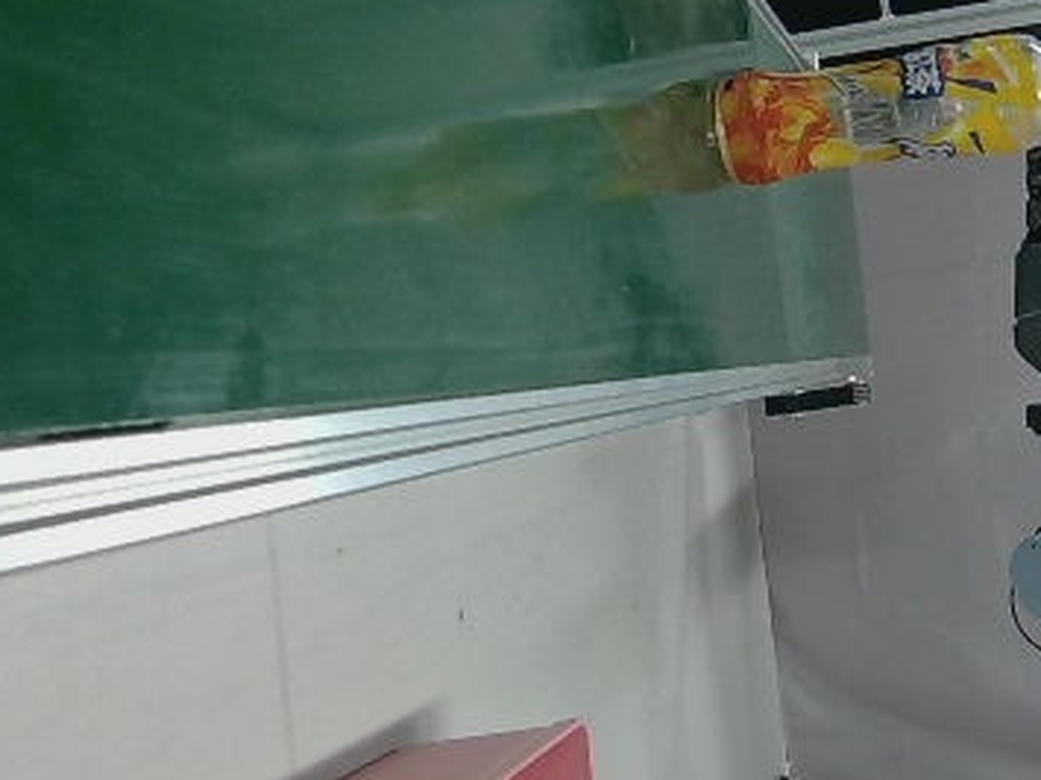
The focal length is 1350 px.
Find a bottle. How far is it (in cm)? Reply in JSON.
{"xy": [796, 124], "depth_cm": 79.4}
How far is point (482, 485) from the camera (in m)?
0.915
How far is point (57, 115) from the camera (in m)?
0.215
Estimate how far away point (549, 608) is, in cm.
101.2
